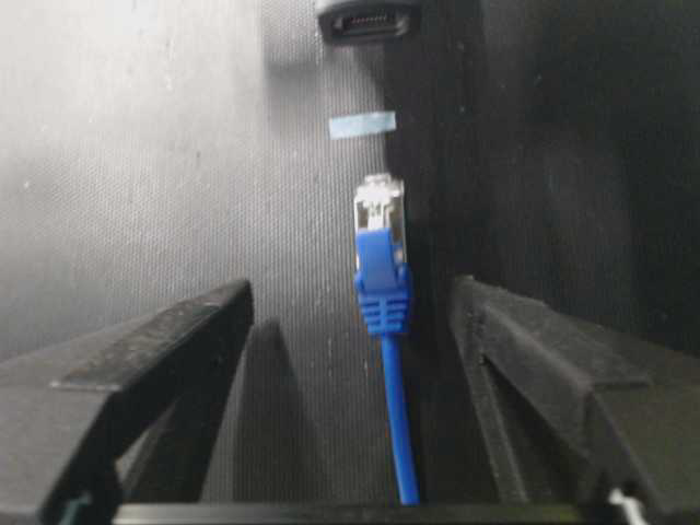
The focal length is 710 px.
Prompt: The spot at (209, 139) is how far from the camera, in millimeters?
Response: 179

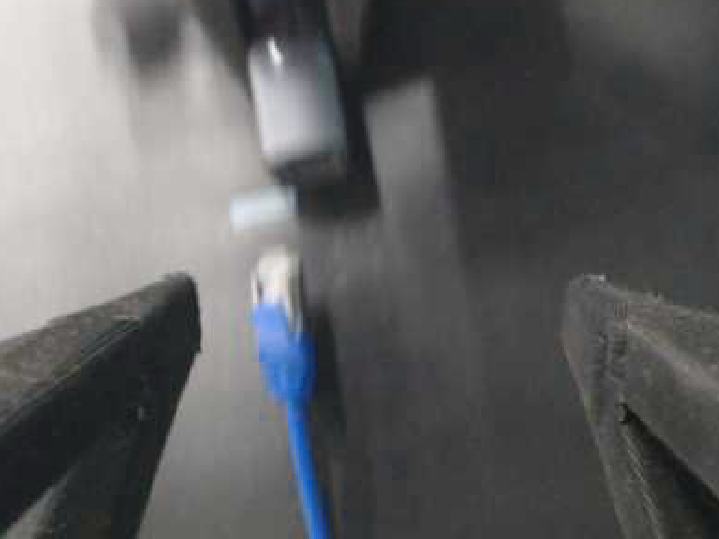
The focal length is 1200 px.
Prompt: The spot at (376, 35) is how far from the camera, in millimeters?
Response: 322

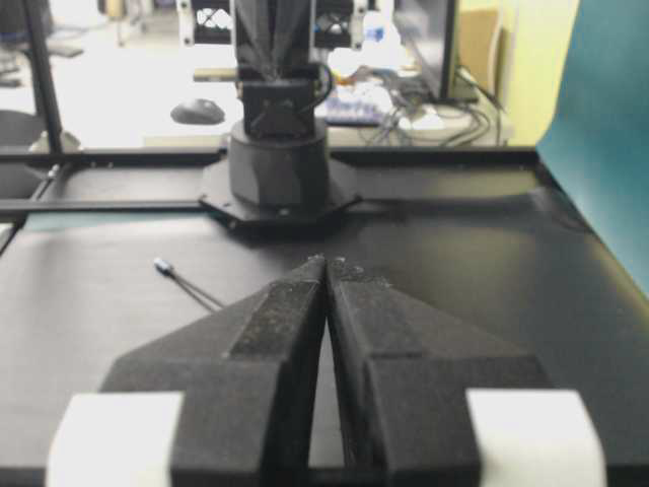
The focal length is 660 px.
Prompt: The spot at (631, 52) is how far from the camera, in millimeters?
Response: 613

